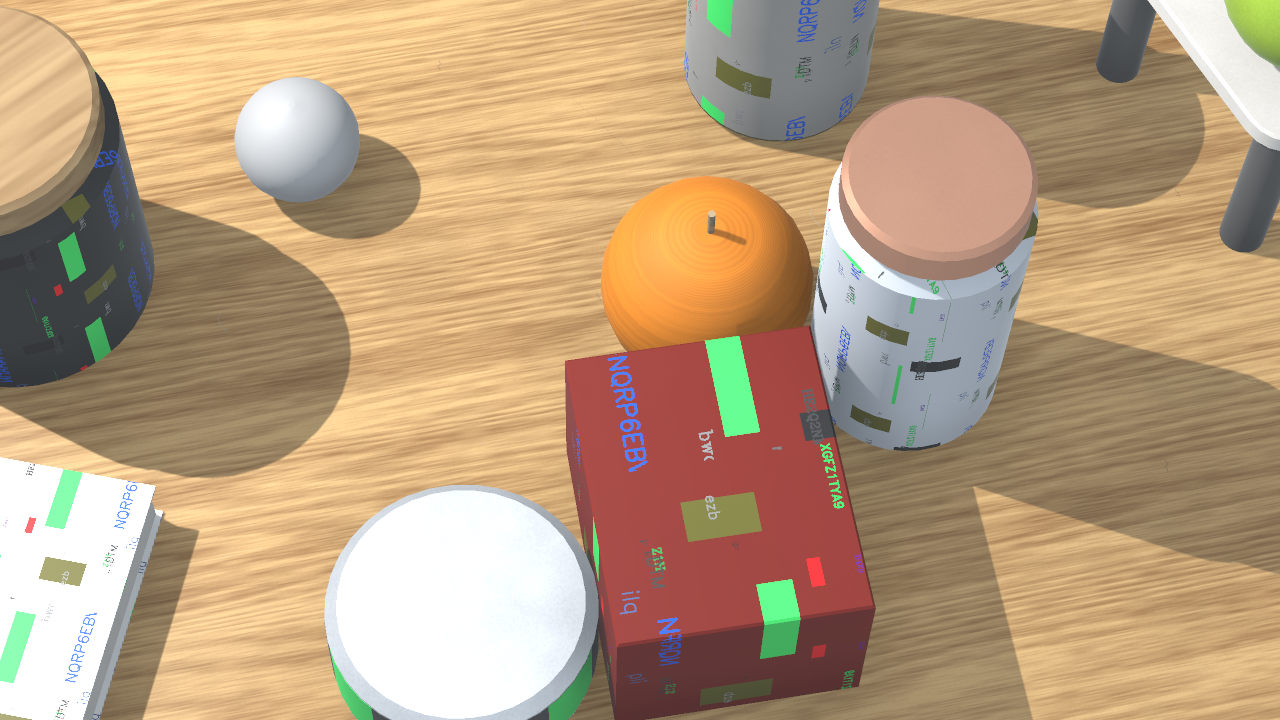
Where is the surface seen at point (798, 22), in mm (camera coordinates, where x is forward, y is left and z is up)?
(920, -52, 111)

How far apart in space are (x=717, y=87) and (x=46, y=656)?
30.0 centimetres

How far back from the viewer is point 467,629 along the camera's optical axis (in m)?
0.856

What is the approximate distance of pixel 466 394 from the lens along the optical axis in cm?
93.6

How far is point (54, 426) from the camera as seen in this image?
36.51 inches

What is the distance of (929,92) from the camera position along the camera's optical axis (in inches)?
39.30

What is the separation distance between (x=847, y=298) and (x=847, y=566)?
0.274 ft

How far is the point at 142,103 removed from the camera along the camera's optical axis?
99.1 centimetres

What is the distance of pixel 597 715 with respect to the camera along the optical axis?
881 millimetres

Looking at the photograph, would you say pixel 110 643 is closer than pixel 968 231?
No

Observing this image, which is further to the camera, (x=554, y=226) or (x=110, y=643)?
(x=554, y=226)

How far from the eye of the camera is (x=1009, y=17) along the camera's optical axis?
1.015m

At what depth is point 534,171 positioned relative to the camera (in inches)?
38.56

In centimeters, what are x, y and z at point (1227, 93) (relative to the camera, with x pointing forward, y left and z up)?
(91.6, -19.3, 8.8)

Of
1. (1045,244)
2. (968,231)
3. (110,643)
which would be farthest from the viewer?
(1045,244)

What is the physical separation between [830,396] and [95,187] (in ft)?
0.806

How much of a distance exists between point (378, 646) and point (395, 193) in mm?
190
